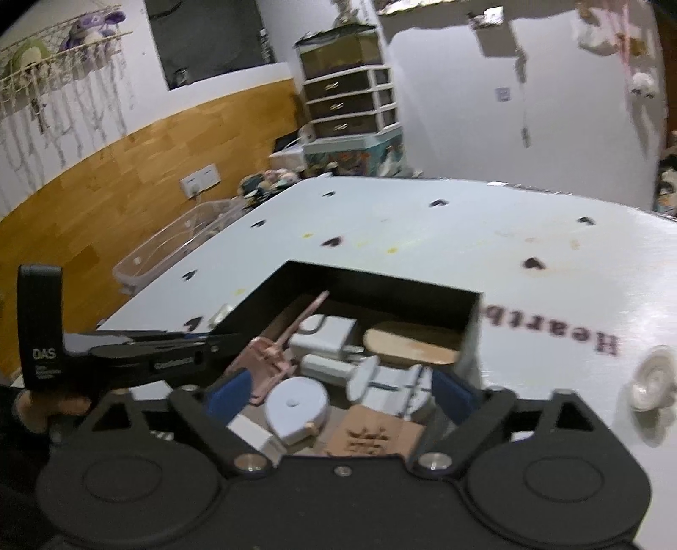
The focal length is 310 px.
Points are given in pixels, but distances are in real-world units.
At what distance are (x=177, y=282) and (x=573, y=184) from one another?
1.31 m

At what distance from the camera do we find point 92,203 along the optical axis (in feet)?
2.57

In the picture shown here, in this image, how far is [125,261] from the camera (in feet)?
2.37

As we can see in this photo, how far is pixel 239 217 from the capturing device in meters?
0.78

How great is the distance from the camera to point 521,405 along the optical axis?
0.08m

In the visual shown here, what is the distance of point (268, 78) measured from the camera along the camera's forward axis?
4.030 feet

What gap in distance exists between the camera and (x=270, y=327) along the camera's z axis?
30.7 centimetres

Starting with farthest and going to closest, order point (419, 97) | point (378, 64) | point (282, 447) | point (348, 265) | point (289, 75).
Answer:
point (289, 75) > point (419, 97) > point (378, 64) > point (348, 265) > point (282, 447)

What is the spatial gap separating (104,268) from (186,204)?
0.41 metres

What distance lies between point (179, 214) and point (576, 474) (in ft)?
4.25

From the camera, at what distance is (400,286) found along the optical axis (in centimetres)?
25.5

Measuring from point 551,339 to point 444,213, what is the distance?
0.29m

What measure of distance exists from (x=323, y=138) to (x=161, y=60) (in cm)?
80.6

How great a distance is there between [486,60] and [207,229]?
112.4 cm

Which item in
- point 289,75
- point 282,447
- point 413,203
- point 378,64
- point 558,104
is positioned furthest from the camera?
point 289,75

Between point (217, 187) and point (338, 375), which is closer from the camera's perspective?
point (338, 375)

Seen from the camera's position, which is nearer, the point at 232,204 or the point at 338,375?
the point at 338,375

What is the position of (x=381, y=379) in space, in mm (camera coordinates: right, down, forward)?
(28, 67, 237)

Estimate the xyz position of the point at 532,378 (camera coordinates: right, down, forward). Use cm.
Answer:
(15.4, 6.9, 21.9)

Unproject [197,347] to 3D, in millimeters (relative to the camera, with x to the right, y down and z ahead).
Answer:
(-107, 39, 209)

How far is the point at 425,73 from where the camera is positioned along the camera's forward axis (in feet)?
3.34

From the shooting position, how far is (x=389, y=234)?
45.4 centimetres

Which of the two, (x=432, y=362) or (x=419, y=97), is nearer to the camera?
(x=432, y=362)
